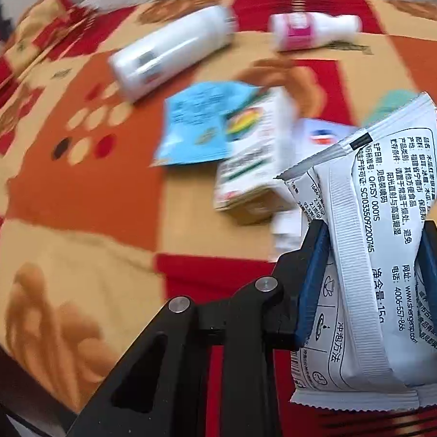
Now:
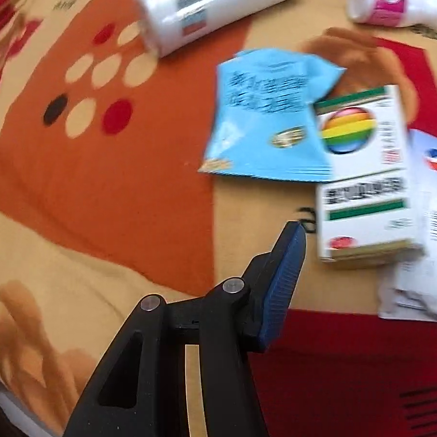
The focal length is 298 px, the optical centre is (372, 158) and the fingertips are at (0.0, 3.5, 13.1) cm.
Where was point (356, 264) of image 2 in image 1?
[249, 213]
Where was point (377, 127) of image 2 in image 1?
[262, 117]
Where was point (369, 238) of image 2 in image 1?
[246, 188]
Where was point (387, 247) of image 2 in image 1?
[255, 191]
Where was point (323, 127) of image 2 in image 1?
[232, 126]
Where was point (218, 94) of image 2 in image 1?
[167, 118]
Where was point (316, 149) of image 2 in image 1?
[222, 139]
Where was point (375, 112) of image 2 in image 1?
[264, 107]
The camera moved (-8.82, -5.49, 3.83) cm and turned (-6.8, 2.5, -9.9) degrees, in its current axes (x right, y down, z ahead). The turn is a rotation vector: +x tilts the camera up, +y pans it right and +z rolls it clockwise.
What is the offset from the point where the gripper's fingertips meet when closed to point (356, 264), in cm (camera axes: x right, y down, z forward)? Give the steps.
In image 1: (249, 213)
Lens distortion: too large to triangulate
Estimated depth ≈ 14.7 cm
Right of the camera ≈ -0.8 cm
Down from the camera ≈ 5.4 cm
From the fingertips = (right, down, depth) - fingertips = (-0.8, 5.4, 14.7) - (0.0, 3.5, 13.1) = (-0.8, 1.9, 1.6) cm
Between the fingers? no
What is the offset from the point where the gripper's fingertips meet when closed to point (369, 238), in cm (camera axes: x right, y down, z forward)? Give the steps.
In image 1: (246, 188)
Lens distortion: too large to triangulate
Estimated depth ≈ 13.8 cm
Right of the camera = (x - centre x) · depth / focal length = (369 - 372) · 13.8 / 298 = -0.1 cm
Down from the camera = (y - centre y) · depth / focal length = (238 - 158) · 13.8 / 298 = 3.7 cm
From the fingertips = (right, down, depth) - fingertips = (-0.1, 3.7, 13.8) - (0.0, 3.5, 13.1) = (-0.1, 0.2, 0.7) cm
Between the fingers? maybe
